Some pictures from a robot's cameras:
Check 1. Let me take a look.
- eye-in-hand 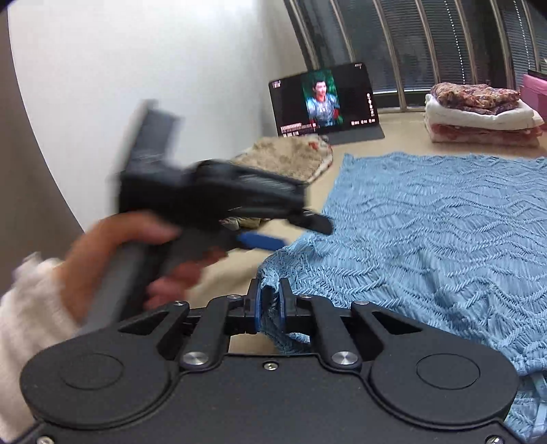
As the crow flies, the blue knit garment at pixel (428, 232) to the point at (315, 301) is 20.3 cm.
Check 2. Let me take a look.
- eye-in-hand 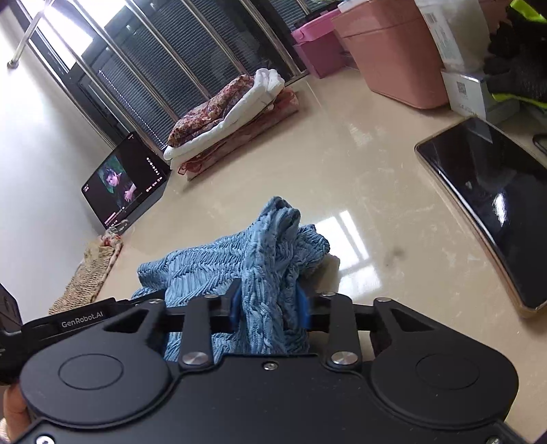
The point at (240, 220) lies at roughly 28.0 cm from the camera.
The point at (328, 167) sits 25.3 cm from the camera.
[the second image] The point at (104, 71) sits 64.8 cm from the camera.
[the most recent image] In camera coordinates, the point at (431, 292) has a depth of 11.3 cm.
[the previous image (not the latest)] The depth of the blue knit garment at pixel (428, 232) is 23.0 cm.
